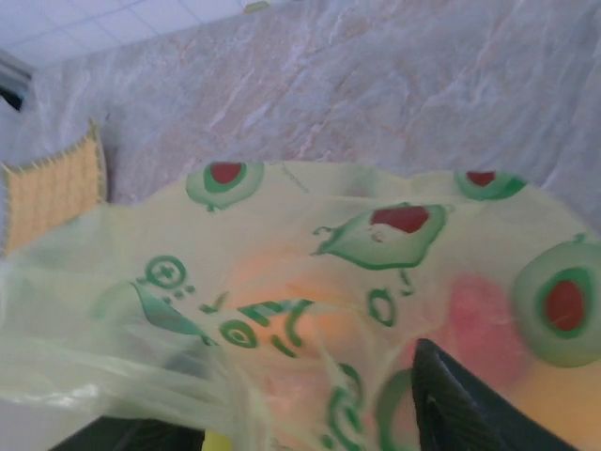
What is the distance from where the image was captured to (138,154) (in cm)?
42.2

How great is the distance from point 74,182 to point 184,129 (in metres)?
0.179

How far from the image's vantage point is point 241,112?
1.178ft

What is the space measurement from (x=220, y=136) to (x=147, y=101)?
0.141 m

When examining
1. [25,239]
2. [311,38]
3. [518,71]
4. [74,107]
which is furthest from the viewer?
[74,107]

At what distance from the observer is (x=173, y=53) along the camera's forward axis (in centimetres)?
43.8

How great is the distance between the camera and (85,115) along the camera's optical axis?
1.640 feet

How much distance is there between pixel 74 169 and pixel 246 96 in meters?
0.262

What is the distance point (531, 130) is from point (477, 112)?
0.119 feet

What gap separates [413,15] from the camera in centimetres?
29.5

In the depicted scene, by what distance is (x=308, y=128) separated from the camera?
316 mm

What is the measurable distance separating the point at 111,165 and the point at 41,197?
5.20 inches

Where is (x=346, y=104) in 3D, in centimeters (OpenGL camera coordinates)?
(3.6, 10.0, -30.4)

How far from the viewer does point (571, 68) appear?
9.09 inches

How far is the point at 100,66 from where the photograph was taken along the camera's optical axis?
0.515 m

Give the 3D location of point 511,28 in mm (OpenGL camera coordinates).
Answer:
(146, 139, -255)

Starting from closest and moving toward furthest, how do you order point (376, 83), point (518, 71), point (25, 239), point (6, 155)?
point (518, 71) < point (376, 83) < point (25, 239) < point (6, 155)

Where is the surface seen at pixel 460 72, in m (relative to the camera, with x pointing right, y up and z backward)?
(0.114, 0.111, -0.265)

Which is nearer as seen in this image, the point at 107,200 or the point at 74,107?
the point at 107,200

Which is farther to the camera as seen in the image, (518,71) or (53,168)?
(53,168)

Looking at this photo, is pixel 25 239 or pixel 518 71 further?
pixel 25 239

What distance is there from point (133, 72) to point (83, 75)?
0.404 ft

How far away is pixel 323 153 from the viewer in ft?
0.995
